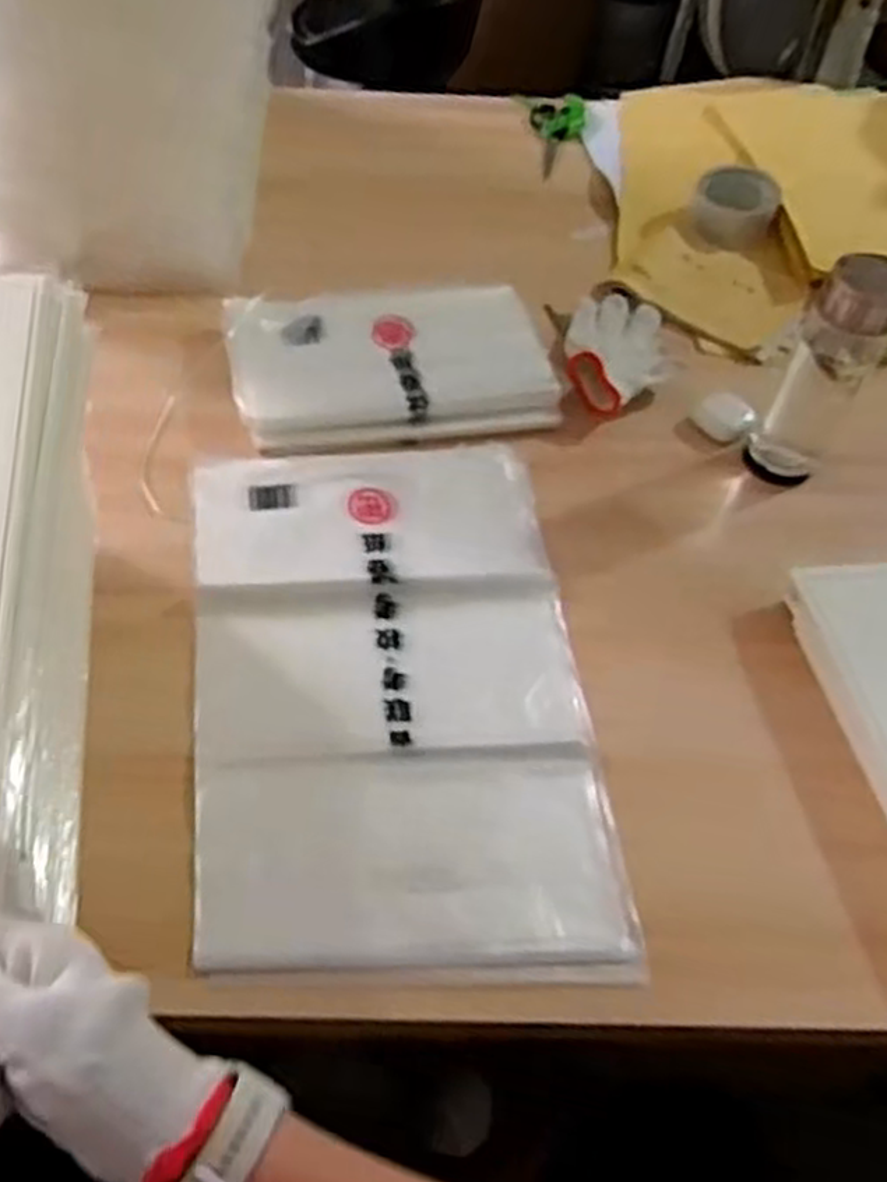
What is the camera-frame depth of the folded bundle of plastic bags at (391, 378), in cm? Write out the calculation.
Opposite edges: (230, 378), (550, 359)
Physical size across the view: about 30.3 cm
Apparent size = sqrt((550 - 230)^2 + (378 - 359)^2) = 321 px
Focal length: about 990 px
Depth = focal length * physical size / apparent size = 990 * 30.3 / 321 = 93.4 cm
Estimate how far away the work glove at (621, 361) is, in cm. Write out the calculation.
Opposite edges: (614, 291), (614, 417)
Physical size across the view: about 12.3 cm
Apparent size = 417 - 291 = 126 px
Depth = focal length * physical size / apparent size = 990 * 12.3 / 126 = 96.6 cm
